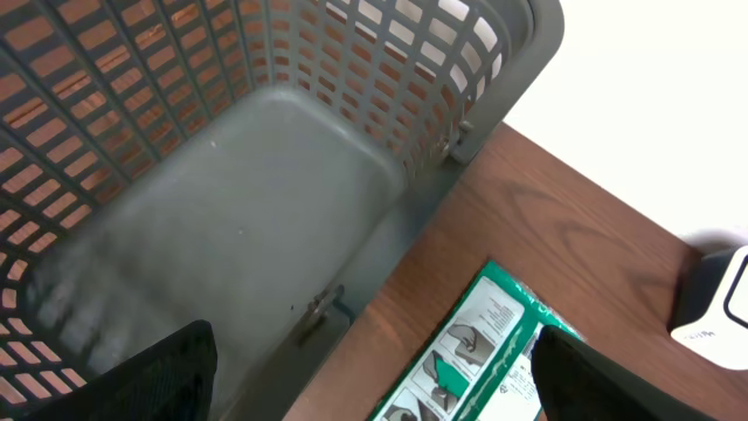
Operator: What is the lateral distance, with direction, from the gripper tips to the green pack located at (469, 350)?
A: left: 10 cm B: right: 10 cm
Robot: B
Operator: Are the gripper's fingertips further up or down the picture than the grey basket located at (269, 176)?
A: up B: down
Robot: B
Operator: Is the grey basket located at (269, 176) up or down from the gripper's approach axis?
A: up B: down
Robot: B
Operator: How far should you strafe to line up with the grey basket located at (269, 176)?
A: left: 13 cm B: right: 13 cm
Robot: A
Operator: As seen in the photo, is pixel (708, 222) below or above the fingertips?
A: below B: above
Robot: B
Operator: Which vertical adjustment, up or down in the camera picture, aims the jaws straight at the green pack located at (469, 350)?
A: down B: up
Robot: A
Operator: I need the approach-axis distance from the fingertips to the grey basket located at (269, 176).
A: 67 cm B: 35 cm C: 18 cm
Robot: B
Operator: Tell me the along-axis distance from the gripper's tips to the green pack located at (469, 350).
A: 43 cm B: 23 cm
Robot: B
